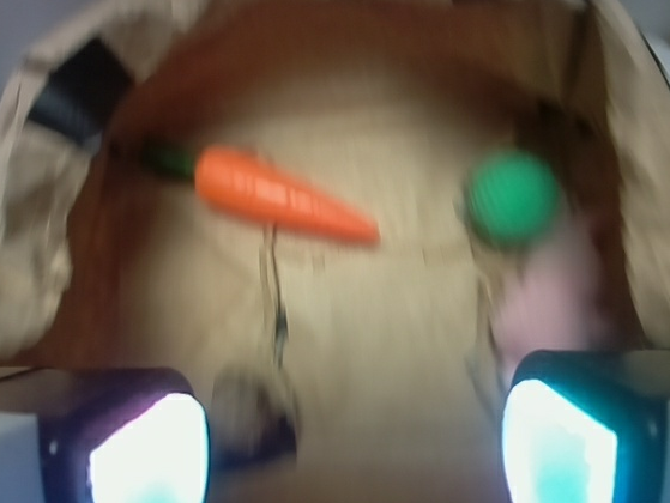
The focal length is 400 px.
[request] From the camera, how far is the surface at (327, 491) in m? No need to be exact. Answer in a sentence.
[reply] The z-distance from the camera to the surface at (327, 491) is 0.19 m.
[request] I'm trying to tell which is farther from the camera, the surface at (466, 331) or the surface at (26, 268). Answer in a sentence.
[reply] Of the surface at (466, 331) and the surface at (26, 268), the one with the larger depth is the surface at (466, 331).
[request] What's the range from the camera to the surface at (228, 325) in m? No need to be exact. Answer in a sentence.
[reply] The range from the camera to the surface at (228, 325) is 0.21 m.
[request] Range to the surface at (163, 266) in m? No need to be exact. Answer in a sentence.
[reply] The depth of the surface at (163, 266) is 0.21 m.
[request] Depth of the surface at (296, 429) from the viewer in m? No need to be exact. Answer in a sentence.
[reply] The distance between the lens and the surface at (296, 429) is 0.20 m.
[request] please estimate depth for the surface at (557, 292)
I need it in m. No need to be exact. Answer in a sentence.
[reply] The scene depth at the surface at (557, 292) is 0.18 m.
[request] What's the distance between the surface at (296, 429) and the surface at (228, 325) in m? No need to be exact. Answer in a sentence.
[reply] The straight-line distance between the surface at (296, 429) and the surface at (228, 325) is 0.06 m.
